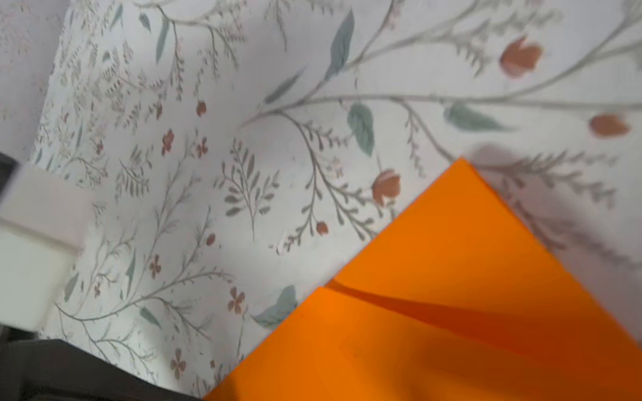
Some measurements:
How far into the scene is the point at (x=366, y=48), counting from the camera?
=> Roughly 0.167m
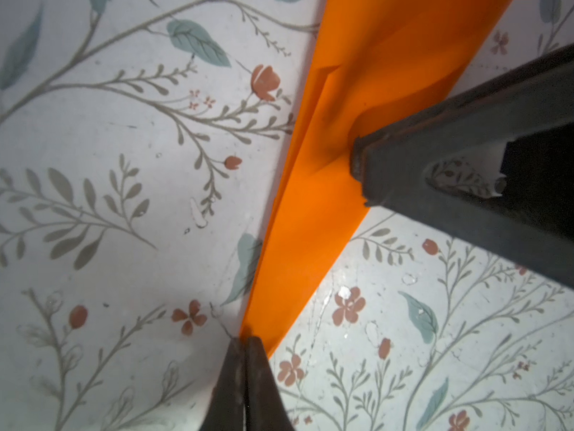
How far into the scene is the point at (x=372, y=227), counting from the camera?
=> Roughly 0.114m
